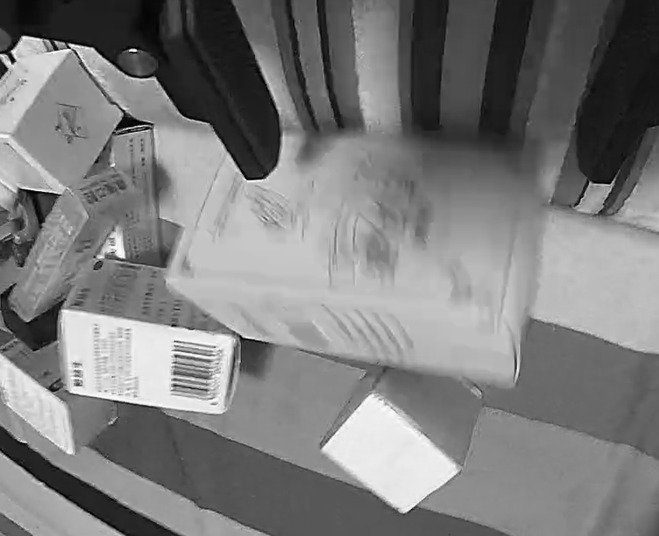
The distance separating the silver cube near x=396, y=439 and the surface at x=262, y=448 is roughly 0.108 m.
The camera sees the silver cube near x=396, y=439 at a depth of 0.163 m.
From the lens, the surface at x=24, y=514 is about 0.447 m away.
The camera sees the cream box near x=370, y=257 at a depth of 0.124 m.
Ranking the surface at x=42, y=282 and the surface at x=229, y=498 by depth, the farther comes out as the surface at x=229, y=498.
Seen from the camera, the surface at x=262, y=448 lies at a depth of 0.251 m.
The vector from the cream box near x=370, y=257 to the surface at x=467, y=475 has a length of 0.132 m.
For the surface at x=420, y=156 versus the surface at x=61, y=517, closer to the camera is the surface at x=420, y=156.
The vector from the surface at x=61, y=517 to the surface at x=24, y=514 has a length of 0.094 m.
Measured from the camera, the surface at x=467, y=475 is 0.209 m away.
